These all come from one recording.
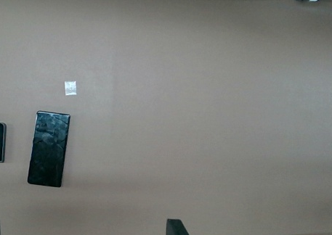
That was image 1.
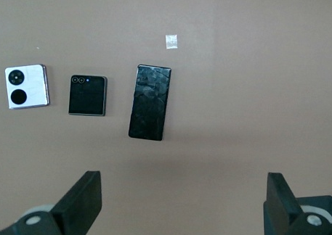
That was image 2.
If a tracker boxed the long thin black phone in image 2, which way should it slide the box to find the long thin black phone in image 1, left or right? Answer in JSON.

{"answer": "left"}

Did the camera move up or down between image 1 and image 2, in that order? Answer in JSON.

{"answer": "down"}

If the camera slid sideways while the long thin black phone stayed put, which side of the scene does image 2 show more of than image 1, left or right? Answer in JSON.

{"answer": "left"}

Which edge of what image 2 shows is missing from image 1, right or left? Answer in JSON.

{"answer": "left"}

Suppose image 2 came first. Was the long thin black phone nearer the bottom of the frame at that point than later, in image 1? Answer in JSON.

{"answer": "no"}

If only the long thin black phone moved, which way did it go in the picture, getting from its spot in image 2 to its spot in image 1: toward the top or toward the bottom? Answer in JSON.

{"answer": "toward the bottom"}

